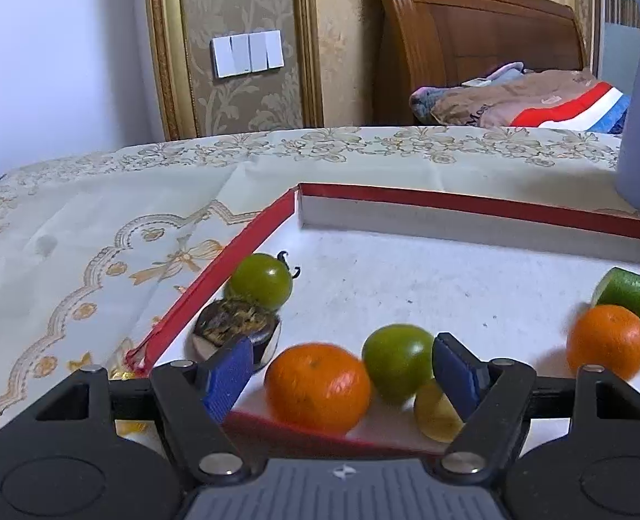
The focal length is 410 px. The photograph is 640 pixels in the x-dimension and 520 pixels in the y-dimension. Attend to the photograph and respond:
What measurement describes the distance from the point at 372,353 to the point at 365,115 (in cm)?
109.3

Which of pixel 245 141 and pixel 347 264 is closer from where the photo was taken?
pixel 347 264

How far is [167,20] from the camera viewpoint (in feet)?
2.20

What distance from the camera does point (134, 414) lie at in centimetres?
9.1

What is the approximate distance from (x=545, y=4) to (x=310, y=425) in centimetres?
223.4

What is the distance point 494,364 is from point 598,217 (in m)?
0.21

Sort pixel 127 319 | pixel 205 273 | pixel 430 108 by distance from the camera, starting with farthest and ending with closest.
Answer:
pixel 430 108, pixel 127 319, pixel 205 273

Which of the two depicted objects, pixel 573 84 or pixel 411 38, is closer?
pixel 411 38

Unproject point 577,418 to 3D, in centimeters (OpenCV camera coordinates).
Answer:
(5.1, 3.3, 6.7)

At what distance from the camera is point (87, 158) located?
0.56 metres

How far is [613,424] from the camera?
0.06m

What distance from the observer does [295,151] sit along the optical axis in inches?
18.91

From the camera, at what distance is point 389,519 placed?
4.9 centimetres

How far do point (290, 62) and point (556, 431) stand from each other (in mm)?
950

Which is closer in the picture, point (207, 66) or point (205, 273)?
point (205, 273)

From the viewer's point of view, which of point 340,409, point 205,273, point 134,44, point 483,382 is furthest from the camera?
point 134,44

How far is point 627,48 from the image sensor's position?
232.6 centimetres

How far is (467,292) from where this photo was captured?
239mm

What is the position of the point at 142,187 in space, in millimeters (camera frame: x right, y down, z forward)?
(-198, -79, 427)

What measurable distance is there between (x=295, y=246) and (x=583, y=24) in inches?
116.93

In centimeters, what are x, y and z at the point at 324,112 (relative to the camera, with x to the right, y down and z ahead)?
(1.0, -39.5, 106.3)

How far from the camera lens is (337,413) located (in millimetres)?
152

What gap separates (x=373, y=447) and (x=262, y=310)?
9.9 centimetres
